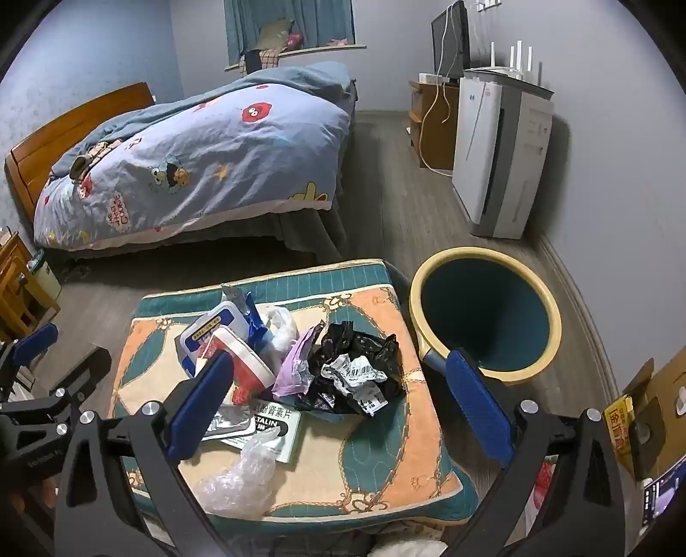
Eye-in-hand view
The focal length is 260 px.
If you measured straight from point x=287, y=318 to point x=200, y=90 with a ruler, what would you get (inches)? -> Close to 140 inches.
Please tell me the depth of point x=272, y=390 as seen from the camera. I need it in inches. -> 11 inches or so.
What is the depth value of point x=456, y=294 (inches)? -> I'd estimate 19 inches.
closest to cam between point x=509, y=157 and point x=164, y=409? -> The nearer one is point x=164, y=409.
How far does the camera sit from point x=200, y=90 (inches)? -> About 91 inches.
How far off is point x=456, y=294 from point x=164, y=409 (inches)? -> That's roughly 20 inches.
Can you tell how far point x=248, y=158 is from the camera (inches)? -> 20 inches or so.
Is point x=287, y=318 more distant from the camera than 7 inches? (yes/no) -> yes
